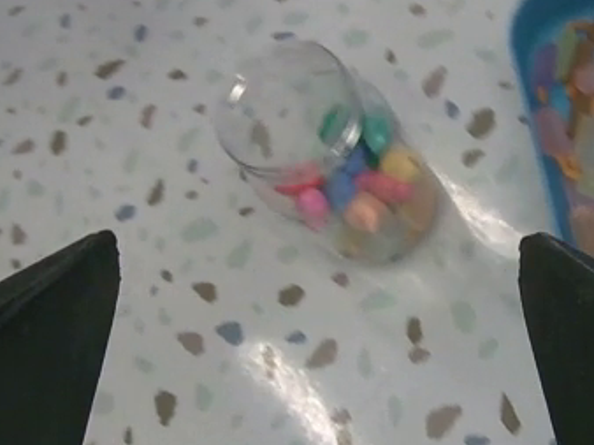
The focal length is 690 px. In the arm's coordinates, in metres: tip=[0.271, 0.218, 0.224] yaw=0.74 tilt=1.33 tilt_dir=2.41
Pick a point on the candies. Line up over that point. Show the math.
Candies: pixel (354, 189)
Going straight down, the gripper lands at: (489, 382)
Error right in the image: about -0.050 m
Error up in the image: about 0.090 m
Image right, in the arm's axes = (cos(yaw), sin(yaw)) = (cos(0.74), sin(0.74)) = (0.738, 0.674)
Image up, in the arm's axes = (-sin(yaw), cos(yaw)) = (-0.674, 0.738)
Move = error right * image right + error up * image up = -0.050 * (0.738, 0.674) + 0.090 * (-0.674, 0.738) = (-0.098, 0.033) m
New position = tip + move = (0.271, 0.218) + (-0.098, 0.033) = (0.173, 0.251) m
Length of the move = sqrt((-0.098)^2 + 0.033^2) = 0.103 m
Lined up before the move (within 0.02 m)? 0.103 >= 0.02, so no
